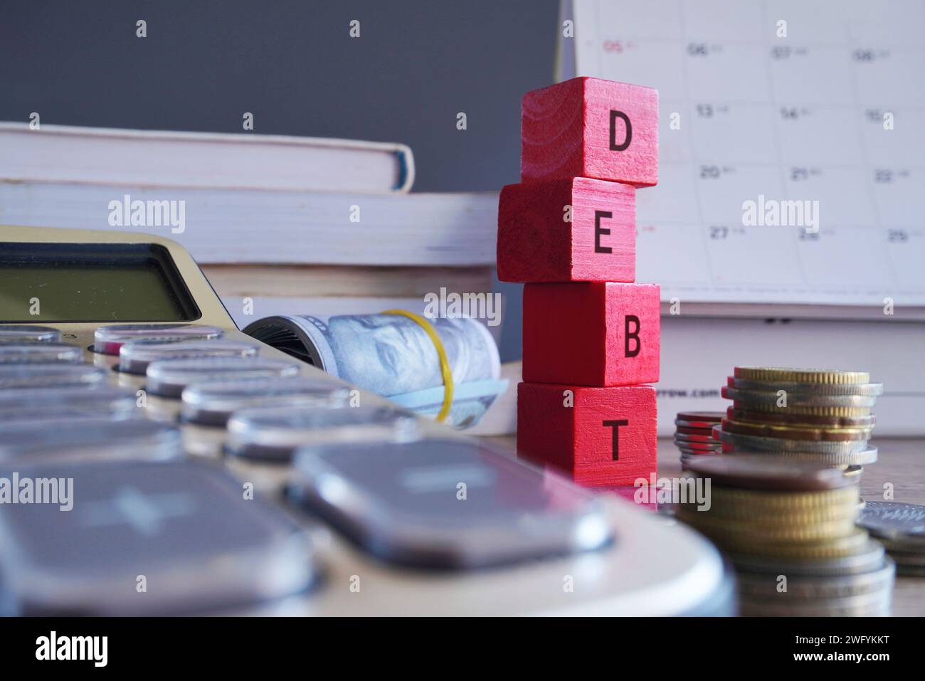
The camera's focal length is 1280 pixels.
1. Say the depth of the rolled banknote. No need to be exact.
289mm
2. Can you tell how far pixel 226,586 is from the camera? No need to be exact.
116mm
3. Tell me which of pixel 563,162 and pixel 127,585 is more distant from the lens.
pixel 563,162
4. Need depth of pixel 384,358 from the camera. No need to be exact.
285mm
